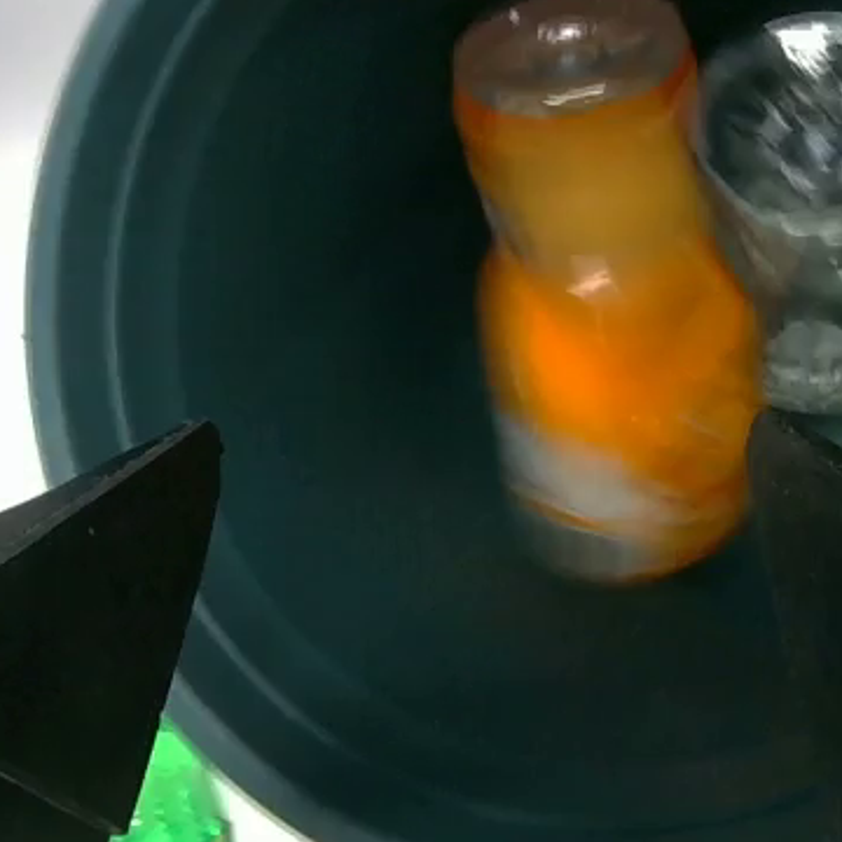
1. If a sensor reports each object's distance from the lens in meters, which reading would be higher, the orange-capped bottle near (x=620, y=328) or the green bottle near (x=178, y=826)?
the green bottle
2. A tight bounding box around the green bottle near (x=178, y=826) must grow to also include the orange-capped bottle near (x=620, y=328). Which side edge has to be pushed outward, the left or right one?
right
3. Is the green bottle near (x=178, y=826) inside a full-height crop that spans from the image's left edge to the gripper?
yes
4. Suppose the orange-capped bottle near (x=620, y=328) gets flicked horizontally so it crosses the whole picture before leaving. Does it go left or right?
left
